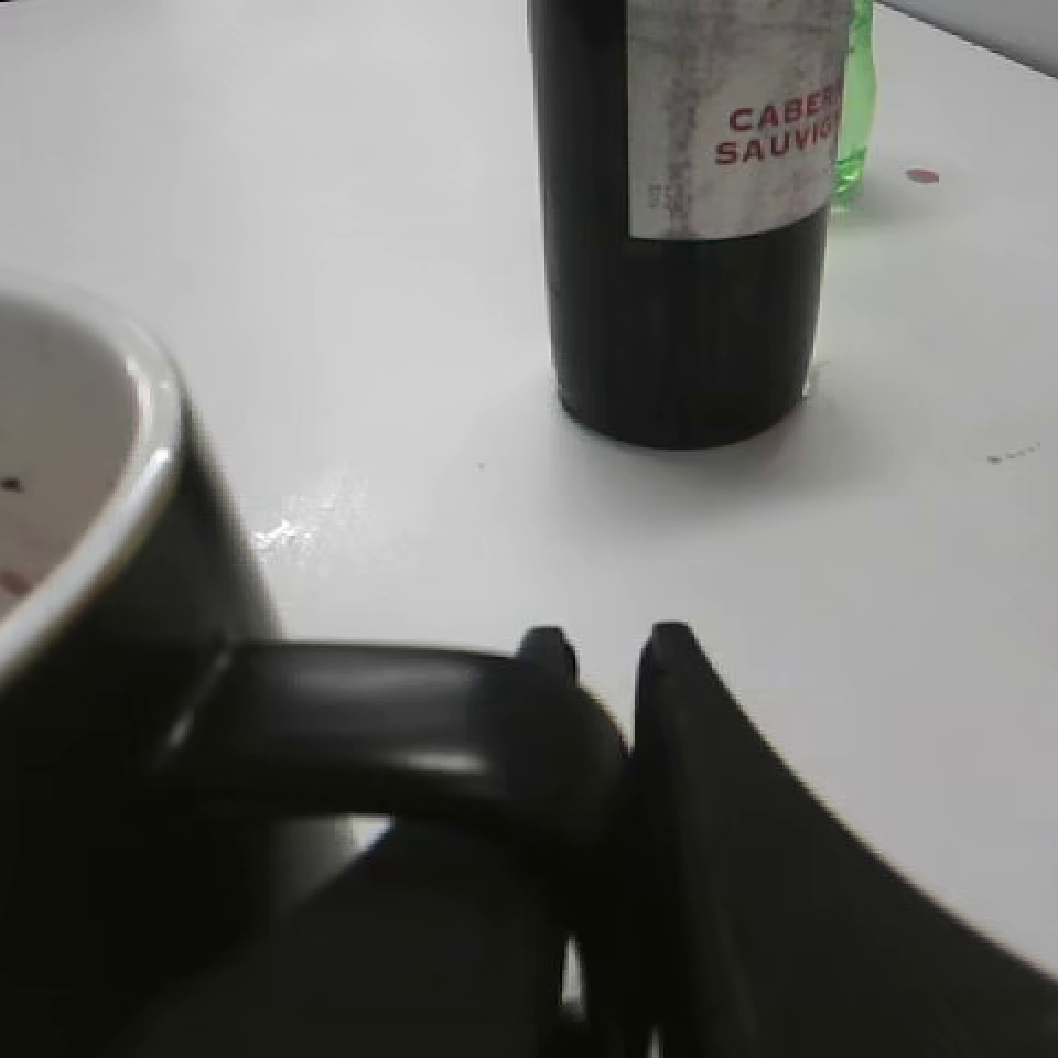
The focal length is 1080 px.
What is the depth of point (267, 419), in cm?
23.9
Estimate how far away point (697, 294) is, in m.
0.201
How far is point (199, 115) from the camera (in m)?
0.408
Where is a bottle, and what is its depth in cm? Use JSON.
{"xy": [688, 111], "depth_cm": 18.1}
